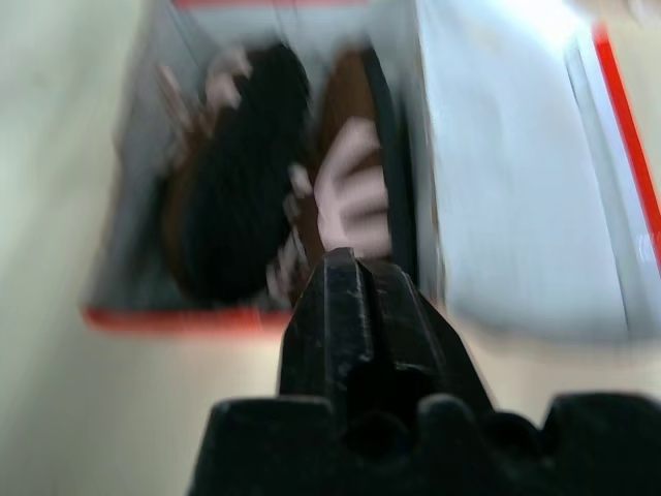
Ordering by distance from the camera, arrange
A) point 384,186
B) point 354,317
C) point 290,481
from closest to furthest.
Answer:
point 290,481 < point 354,317 < point 384,186

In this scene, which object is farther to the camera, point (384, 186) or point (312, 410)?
point (384, 186)

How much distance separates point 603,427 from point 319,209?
6.97 inches

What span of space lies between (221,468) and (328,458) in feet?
0.043

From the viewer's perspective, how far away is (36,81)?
30.7 centimetres

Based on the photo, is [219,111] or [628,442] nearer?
[628,442]

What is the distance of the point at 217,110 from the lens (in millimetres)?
225

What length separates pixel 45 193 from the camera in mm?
273

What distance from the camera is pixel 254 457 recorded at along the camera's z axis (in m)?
0.051

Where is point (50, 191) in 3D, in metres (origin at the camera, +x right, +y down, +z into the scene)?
(-0.186, -0.038, 0.273)

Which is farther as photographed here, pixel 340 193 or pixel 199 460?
pixel 340 193

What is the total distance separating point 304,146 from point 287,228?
52mm

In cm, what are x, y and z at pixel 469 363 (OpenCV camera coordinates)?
(2.4, 1.9, 6.7)

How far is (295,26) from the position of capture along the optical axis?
260 millimetres

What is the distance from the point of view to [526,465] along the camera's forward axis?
0.168 feet

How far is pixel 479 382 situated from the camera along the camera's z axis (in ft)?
0.216

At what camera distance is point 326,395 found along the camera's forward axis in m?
0.066

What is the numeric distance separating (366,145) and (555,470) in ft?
0.570

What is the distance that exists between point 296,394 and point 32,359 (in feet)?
0.794

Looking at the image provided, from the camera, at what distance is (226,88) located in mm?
233

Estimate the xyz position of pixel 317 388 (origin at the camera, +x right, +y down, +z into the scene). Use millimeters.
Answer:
(-1, 23, 66)

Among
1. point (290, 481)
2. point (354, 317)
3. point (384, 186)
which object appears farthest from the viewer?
point (384, 186)

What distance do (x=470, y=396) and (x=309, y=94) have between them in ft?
0.744
